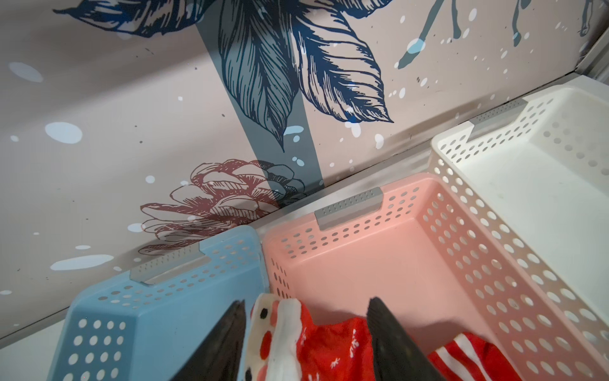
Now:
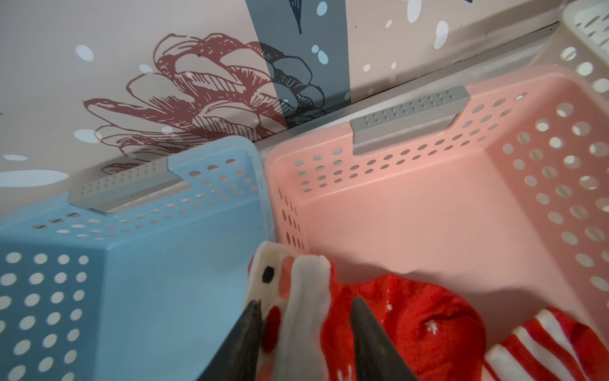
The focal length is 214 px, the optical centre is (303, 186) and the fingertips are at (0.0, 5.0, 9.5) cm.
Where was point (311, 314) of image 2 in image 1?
[290, 335]
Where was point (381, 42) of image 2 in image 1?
[338, 150]
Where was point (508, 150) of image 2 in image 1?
[425, 219]
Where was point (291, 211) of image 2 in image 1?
[281, 273]
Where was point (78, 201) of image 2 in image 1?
[136, 277]
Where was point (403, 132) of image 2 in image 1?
[350, 214]
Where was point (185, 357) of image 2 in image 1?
out of view
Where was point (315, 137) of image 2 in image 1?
[293, 223]
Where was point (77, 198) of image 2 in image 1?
[135, 274]
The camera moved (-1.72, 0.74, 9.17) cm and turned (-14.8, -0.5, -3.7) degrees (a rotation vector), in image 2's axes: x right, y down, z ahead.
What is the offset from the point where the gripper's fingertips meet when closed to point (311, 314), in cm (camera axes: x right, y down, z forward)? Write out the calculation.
Same point in image 1: (290, 335)
Lens distortion: small, but non-square pixels can throw off triangulation
Depth by eye ≈ 8.0 cm
Right of the camera ≈ 0.3 cm
Down from the camera ≈ 4.5 cm
Offset = (right, down, depth) - fingertips = (0.3, 4.5, 8.0) - (0.0, 5.0, 9.5) = (0.3, -0.5, -1.5) cm
Between the fingers? maybe
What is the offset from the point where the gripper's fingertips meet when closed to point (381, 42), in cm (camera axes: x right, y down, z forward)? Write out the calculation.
Same point in image 1: (338, 150)
Lens distortion: small, but non-square pixels can throw off triangulation
Depth by eye ≈ 23.4 cm
Right of the camera ≈ 8.5 cm
Down from the camera ≈ -14.7 cm
Offset = (right, down, depth) - fingertips = (8.5, -14.7, 23.4) - (0.0, 5.0, 9.5) = (8.5, -19.7, 13.9) cm
Between the fingers? no
